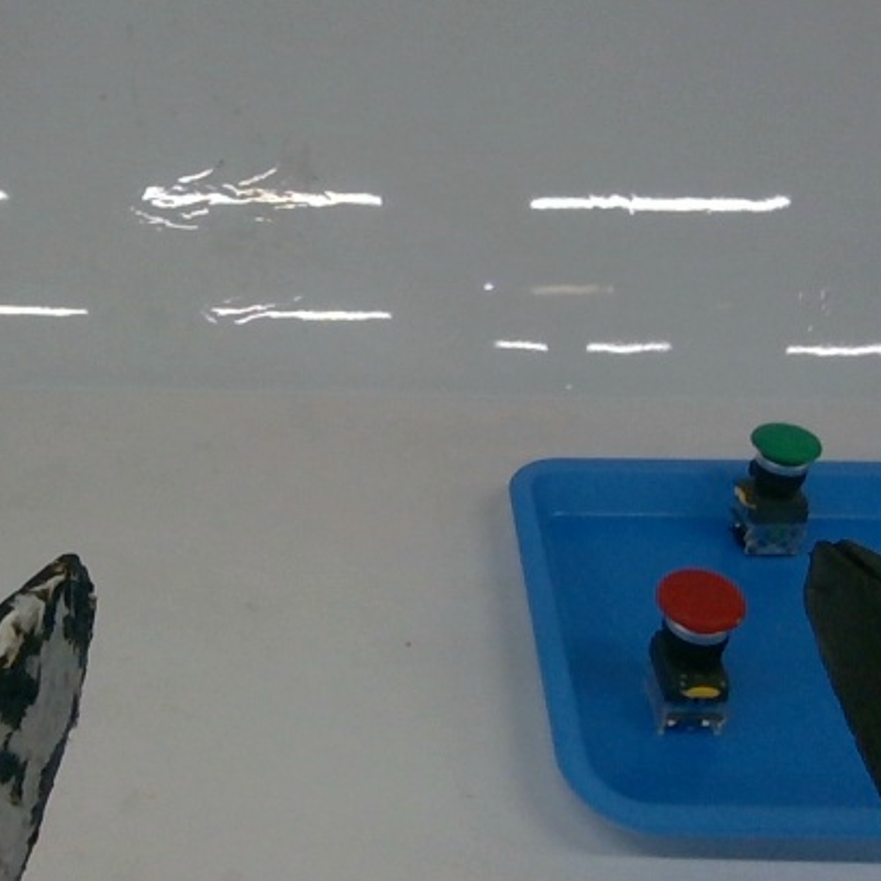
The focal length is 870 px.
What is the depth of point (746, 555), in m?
0.526
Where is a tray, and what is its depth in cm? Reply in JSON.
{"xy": [559, 708], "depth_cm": 39.3}
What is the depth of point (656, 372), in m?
0.720
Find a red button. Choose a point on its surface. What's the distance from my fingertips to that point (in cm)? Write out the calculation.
Where the fingertips would meet: pixel (457, 581), depth ≈ 10.0 cm
Red button: pixel (703, 602), depth ≈ 38.6 cm
Forward = object depth − fingertip depth = 38.6 − 10.0 = 28.6 cm
Right of the fingertips ≈ 13.5 cm
Down from the fingertips ≈ 7.5 cm
Distance = √(forward² + right² + down²) = √(28.6² + 13.5² + 7.5²) = 32.5 cm
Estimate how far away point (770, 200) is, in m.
0.699
